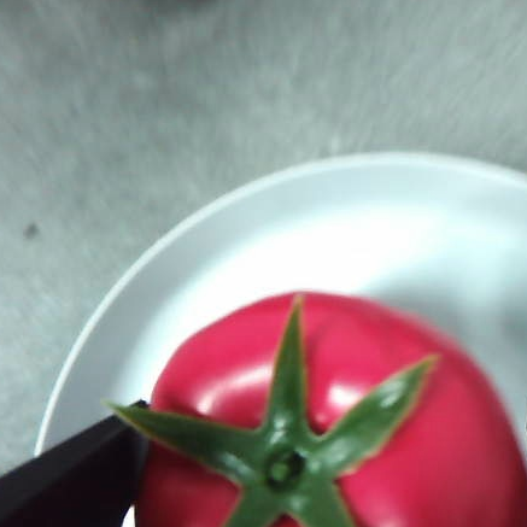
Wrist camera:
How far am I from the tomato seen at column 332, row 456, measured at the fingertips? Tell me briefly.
Roughly 3.6 cm.

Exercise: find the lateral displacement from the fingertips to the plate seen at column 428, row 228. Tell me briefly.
From here, 2.4 cm right.

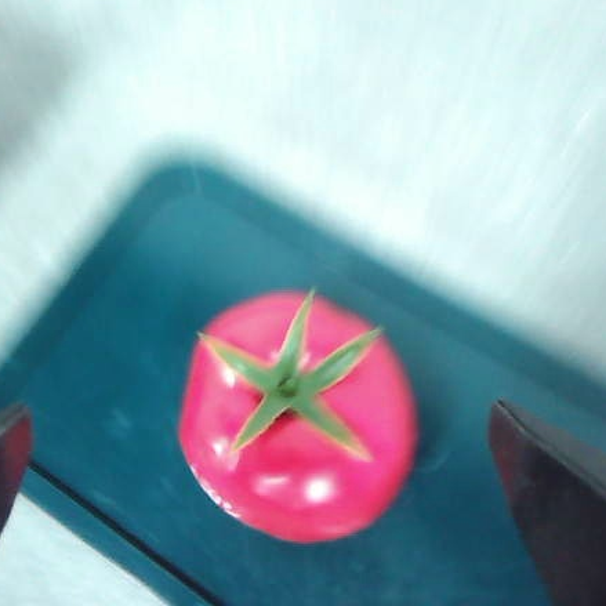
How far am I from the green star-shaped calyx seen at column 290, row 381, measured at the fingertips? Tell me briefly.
Roughly 6.5 cm.

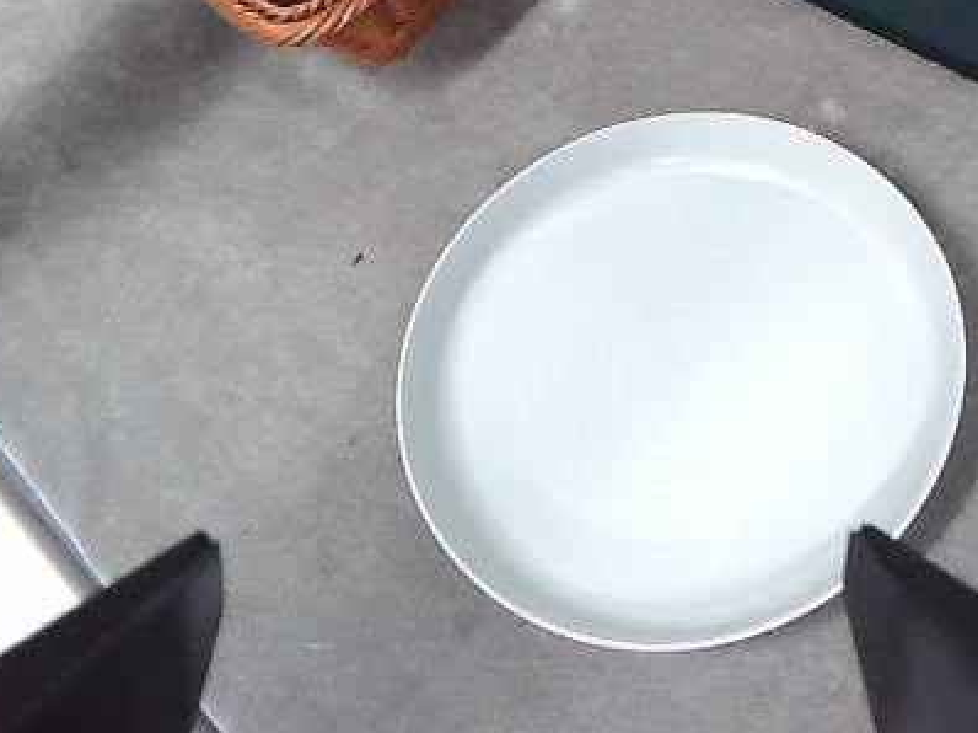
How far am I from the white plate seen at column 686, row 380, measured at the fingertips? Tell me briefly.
Roughly 24.9 cm.

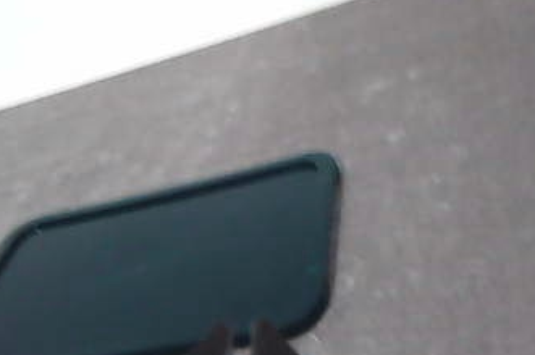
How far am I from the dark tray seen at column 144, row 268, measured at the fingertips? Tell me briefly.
Roughly 34.9 cm.

